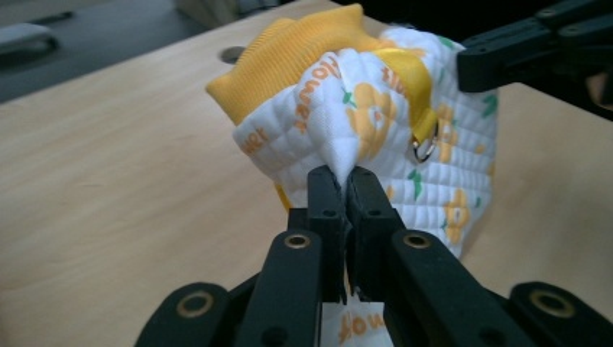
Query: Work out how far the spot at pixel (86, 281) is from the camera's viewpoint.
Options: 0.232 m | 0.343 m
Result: 0.232 m
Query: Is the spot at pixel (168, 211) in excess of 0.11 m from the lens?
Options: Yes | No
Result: Yes
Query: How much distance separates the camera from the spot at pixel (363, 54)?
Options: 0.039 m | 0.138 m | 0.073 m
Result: 0.138 m
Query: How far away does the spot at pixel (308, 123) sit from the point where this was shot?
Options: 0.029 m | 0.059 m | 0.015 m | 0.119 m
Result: 0.119 m
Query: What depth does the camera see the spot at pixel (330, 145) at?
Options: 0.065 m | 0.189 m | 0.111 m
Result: 0.111 m
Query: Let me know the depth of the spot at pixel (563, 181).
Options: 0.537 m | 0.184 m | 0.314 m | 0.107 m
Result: 0.314 m
